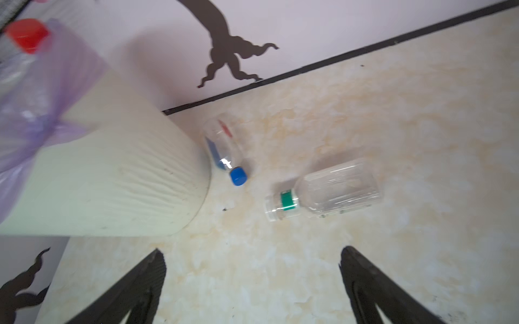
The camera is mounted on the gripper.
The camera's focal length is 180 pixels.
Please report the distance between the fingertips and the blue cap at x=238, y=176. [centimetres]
approximately 24.8 cm

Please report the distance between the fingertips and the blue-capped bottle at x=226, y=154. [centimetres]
approximately 27.2 cm

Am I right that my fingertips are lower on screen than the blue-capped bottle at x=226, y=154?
yes

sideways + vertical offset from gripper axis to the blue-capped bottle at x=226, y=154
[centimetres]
left: 4.7 cm, down: 7.4 cm

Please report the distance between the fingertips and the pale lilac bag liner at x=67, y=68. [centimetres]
approximately 24.2 cm

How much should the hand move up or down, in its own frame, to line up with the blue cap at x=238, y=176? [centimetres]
down: 10.1 cm

